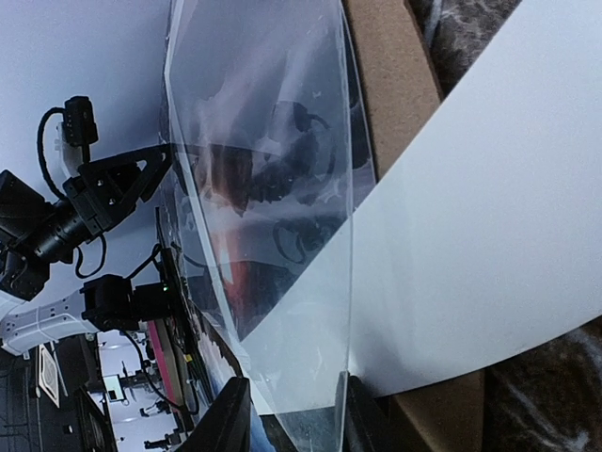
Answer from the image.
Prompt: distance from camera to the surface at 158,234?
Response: 64.4 cm

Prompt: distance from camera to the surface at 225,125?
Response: 18.5 cm

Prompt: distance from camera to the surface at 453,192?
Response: 6.3 cm

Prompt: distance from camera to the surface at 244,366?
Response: 20.9 cm

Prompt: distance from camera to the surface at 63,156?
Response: 27.5 cm

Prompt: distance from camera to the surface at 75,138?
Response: 27.5 cm

